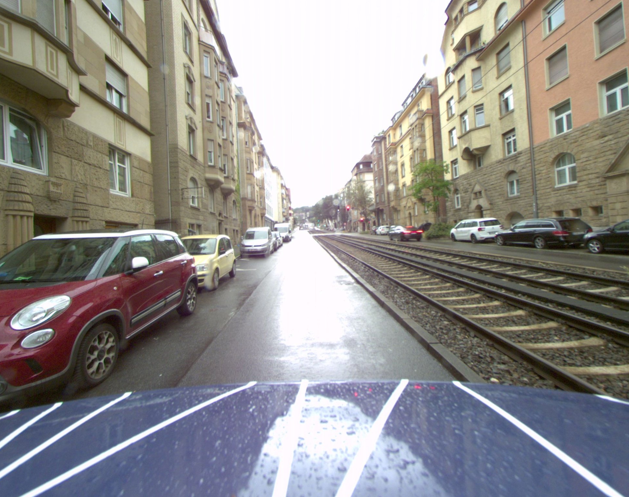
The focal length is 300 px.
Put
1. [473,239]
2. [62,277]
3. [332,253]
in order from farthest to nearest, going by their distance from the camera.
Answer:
[473,239] → [332,253] → [62,277]

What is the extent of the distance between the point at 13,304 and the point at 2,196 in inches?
227

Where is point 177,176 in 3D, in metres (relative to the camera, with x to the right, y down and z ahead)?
(-7.64, -4.02, 15.93)

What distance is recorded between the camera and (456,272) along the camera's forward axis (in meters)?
10.4

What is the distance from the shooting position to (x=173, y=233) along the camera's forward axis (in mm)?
15999

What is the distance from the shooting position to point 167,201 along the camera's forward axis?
15923mm

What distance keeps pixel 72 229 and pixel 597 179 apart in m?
24.2

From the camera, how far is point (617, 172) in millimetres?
15432

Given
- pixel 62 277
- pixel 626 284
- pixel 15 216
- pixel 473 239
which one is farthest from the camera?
pixel 473 239

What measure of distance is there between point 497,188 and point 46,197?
28369 mm

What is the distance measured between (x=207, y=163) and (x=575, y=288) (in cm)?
2014

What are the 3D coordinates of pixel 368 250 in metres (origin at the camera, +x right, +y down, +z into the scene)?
(3.59, 0.09, 20.18)

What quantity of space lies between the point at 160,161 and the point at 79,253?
14.4 metres

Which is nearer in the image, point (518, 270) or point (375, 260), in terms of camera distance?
point (518, 270)

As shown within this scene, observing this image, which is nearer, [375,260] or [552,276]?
[552,276]

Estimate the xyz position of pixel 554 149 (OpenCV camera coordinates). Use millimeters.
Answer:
(15237, -6370, 19044)

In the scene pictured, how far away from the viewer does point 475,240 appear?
794 inches

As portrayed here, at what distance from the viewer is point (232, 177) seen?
2500cm

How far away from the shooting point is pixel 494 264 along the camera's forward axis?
1095cm

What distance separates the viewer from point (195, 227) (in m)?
18.2

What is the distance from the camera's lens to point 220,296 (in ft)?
25.8

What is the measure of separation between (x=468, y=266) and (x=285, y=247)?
1709 centimetres

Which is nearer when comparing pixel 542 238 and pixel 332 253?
pixel 542 238
